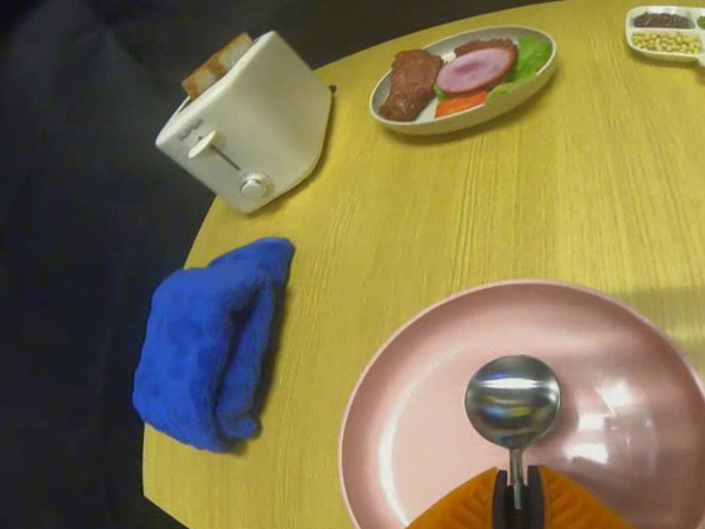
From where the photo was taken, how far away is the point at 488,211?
0.940 feet

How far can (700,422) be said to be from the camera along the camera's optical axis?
4.75 inches

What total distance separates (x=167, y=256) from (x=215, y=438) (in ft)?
2.16

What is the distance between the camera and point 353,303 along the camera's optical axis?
31.9cm

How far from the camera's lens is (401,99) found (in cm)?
39.4

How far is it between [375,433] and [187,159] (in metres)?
0.34

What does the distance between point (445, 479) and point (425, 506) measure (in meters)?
0.02

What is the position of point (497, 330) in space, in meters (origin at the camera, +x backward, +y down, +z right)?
(-0.218, 0.042, 0.080)

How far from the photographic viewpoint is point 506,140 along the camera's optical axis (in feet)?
1.04

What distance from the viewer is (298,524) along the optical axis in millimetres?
256

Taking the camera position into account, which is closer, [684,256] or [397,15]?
[684,256]

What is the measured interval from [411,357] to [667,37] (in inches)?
16.54

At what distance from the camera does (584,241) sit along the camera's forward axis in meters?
0.23

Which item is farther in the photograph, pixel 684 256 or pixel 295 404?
pixel 295 404

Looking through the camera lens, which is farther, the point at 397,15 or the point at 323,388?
the point at 397,15

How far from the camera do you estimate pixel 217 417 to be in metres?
0.29

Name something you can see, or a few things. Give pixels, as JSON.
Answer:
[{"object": "spoon", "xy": [513, 404]}]

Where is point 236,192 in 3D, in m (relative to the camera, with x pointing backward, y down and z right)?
(-0.438, -0.089, -0.132)
